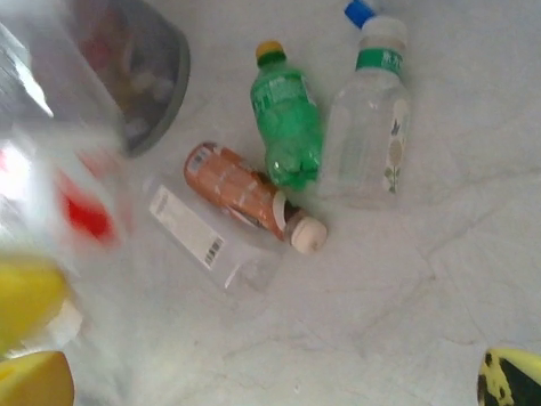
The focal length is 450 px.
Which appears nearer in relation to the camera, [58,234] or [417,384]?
[58,234]

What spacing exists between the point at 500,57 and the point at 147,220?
1.442 feet

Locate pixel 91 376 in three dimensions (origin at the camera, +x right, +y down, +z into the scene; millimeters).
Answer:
(-239, 232, 592)

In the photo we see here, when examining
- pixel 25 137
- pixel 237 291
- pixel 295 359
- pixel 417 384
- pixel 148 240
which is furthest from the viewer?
pixel 148 240

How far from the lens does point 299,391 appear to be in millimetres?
404

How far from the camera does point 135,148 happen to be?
616 millimetres

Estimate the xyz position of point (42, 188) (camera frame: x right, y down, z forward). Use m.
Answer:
(-0.089, -0.006, 0.173)

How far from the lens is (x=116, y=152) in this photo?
19.1cm

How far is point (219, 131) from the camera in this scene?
21.38 inches

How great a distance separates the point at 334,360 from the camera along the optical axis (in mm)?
390

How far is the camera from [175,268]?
53.9 centimetres

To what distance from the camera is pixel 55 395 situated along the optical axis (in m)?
0.086

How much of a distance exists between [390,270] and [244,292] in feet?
0.526

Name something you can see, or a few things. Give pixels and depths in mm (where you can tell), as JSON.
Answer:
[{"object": "green bottle", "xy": [285, 123], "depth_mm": 412}, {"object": "barcode-labelled clear bottle", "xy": [209, 243]}, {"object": "amber bottle", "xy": [243, 192], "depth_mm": 428}]

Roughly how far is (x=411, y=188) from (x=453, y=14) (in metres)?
0.159

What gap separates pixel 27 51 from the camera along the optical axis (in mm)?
175

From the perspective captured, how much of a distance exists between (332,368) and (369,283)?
0.082 meters

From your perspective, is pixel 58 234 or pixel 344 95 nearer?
pixel 58 234
